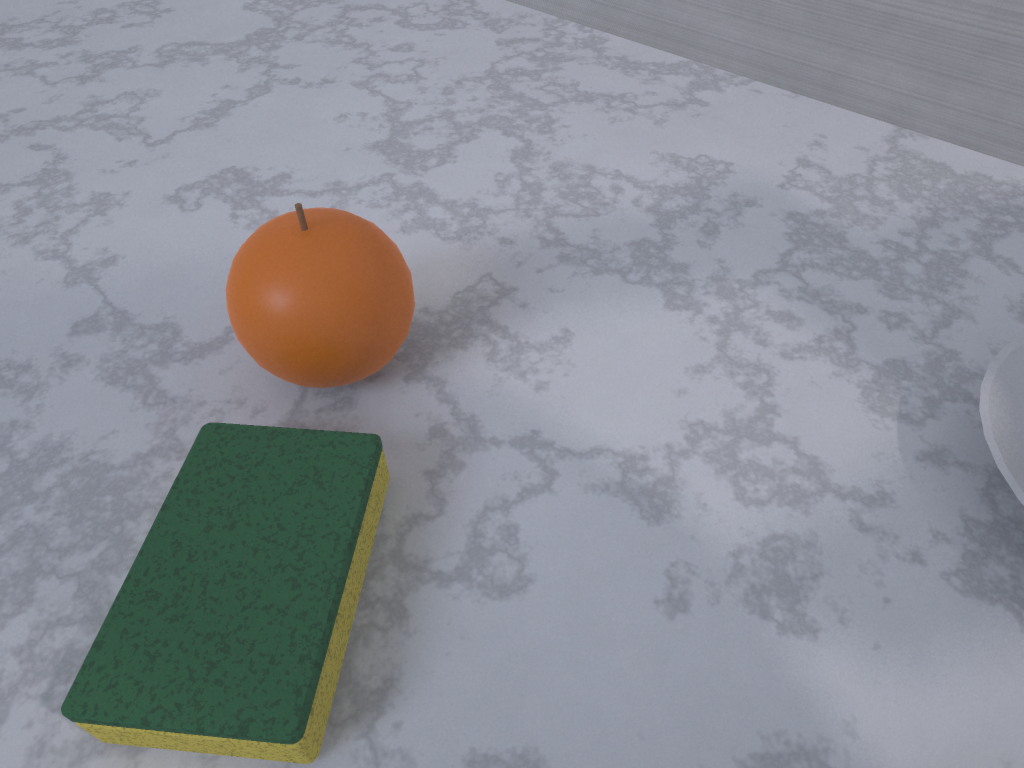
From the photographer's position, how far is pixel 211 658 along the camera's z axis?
0.194 meters

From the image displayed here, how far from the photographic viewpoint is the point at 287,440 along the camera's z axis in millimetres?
244

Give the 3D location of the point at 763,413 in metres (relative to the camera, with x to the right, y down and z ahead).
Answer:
(0.101, 0.012, 0.284)

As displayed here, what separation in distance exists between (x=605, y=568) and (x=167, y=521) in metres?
0.143

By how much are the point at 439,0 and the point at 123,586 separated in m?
0.540

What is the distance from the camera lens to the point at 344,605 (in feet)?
0.702

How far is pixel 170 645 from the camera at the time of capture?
0.644 ft

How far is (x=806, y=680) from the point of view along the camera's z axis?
0.700 feet

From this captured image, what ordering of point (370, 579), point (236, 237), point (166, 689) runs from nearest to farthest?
point (166, 689) < point (370, 579) < point (236, 237)

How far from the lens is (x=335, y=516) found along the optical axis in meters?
0.224

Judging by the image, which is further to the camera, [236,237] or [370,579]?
[236,237]

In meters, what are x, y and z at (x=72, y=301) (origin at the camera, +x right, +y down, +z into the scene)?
(-0.208, -0.039, 0.334)

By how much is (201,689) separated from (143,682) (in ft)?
0.054

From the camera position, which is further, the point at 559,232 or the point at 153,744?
the point at 559,232

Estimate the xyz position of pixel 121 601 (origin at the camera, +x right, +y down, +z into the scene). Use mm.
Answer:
(-114, 63, 205)

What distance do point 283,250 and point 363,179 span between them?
16.7cm

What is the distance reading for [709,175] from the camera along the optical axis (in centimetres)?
40.3

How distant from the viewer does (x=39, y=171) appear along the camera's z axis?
1.352 ft

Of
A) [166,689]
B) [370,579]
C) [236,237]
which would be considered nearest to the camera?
[166,689]

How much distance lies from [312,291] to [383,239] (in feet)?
0.127

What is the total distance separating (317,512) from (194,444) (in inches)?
2.17

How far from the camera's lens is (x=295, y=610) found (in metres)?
0.203

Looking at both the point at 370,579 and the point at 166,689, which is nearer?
the point at 166,689
